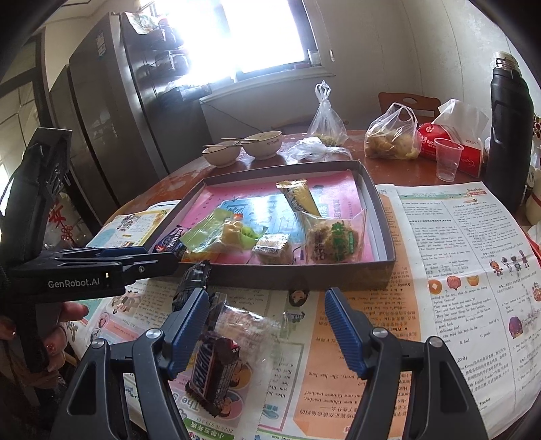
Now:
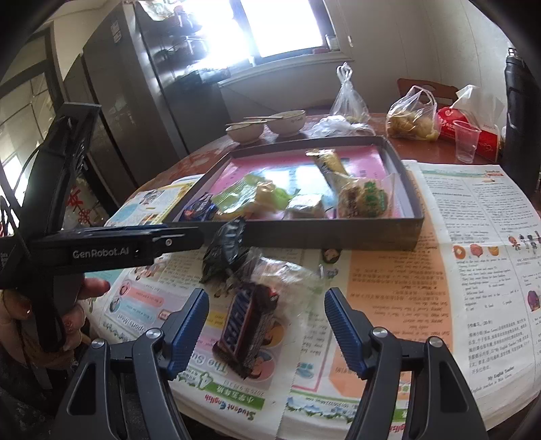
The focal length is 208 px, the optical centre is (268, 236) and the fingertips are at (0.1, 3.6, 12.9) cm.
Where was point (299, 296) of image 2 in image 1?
[262, 344]
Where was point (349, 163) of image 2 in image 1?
[323, 192]
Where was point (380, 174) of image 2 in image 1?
[354, 204]
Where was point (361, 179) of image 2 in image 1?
[330, 220]
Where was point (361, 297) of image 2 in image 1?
[327, 341]
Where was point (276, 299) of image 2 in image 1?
[237, 351]
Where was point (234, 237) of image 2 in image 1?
[200, 282]
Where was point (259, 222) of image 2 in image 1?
[224, 266]
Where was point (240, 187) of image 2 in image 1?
[209, 223]
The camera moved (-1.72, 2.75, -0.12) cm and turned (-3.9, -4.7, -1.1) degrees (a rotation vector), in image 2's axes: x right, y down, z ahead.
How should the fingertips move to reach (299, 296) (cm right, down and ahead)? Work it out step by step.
In image 1: (262, 344)
Lens distortion: too large to triangulate
Depth by eye ≈ 14.3 cm
Right of the camera = (x - centre x) × depth / focal length = (299 - 268) × 14.3 / 208 = 2.1 cm
Down from the camera = (y - centre y) × depth / focal length = (296 - 236) × 14.3 / 208 = 4.1 cm
Offset = (right, down, depth) - fingertips = (2.1, 4.1, 14.3) - (0.1, 3.6, 12.9) = (2.0, 0.5, 1.4) cm
Is that point where the fingertips would close? maybe
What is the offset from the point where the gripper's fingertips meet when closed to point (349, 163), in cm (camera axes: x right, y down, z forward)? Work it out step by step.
In image 1: (323, 192)
Lens distortion: too large to triangulate
Depth by eye ≈ 29.5 cm
Right of the camera ≈ 12.8 cm
Down from the camera ≈ -11.4 cm
Offset = (right, down, depth) - fingertips = (12.8, -11.4, 29.5) - (0.1, 3.6, 12.9) = (12.7, -15.0, 16.6) cm
Is that point where the fingertips would close? no
